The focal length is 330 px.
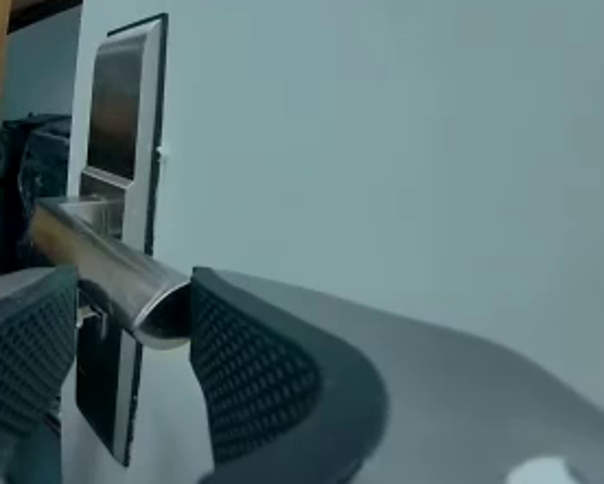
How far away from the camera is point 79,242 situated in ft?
0.396

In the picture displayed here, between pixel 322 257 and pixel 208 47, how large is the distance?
11.4 centimetres

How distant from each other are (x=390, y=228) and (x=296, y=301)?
4.8 cm

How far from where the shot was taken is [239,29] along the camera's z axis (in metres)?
0.136

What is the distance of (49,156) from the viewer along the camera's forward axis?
79.3 centimetres

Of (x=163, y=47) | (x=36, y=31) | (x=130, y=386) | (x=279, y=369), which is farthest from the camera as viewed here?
(x=36, y=31)

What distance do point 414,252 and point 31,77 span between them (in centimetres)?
197.3

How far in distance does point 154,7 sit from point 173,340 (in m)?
0.187

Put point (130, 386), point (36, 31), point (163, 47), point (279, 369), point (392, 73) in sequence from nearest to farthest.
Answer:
point (279, 369) < point (392, 73) < point (163, 47) < point (130, 386) < point (36, 31)

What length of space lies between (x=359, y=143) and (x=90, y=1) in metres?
0.252

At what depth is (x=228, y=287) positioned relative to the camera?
0.107m

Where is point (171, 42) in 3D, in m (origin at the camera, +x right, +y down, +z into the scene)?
(-0.067, -0.111, 0.156)

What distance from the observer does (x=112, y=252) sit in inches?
4.60

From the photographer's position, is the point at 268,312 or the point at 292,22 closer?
the point at 268,312

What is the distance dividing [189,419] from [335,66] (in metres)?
0.203

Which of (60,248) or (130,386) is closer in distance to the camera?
(60,248)

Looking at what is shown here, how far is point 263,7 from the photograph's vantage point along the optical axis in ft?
0.422

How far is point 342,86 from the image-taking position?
4.90 inches

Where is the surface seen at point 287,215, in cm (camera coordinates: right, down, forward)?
(-0.6, -1.1, 14.7)

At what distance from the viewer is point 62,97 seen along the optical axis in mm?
1387

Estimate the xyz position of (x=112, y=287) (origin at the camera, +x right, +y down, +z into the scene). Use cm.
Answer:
(-6.5, 2.1, 11.2)

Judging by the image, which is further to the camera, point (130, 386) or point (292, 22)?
point (130, 386)

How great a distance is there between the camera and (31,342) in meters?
0.079
